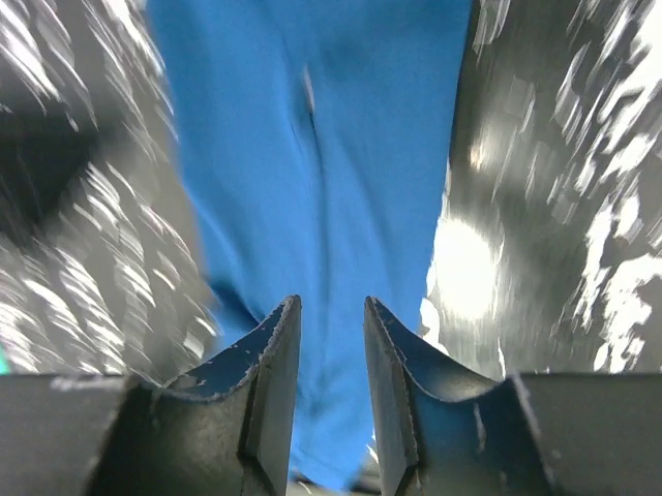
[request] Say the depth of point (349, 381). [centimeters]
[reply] 34.9 centimeters.
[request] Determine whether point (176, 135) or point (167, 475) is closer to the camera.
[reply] Point (167, 475).
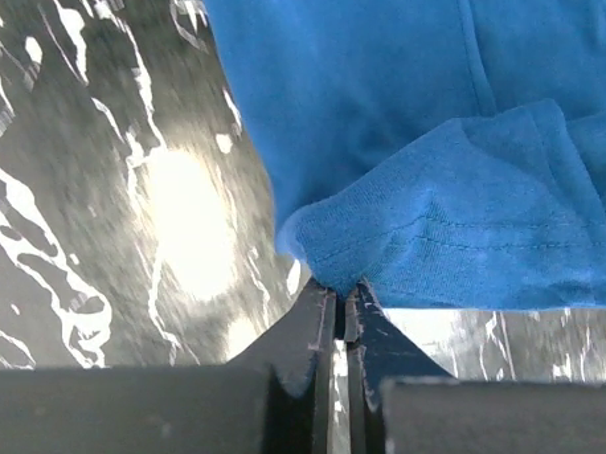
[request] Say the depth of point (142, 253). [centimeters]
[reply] 25.7 centimeters.
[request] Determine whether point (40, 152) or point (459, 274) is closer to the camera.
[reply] Point (459, 274).
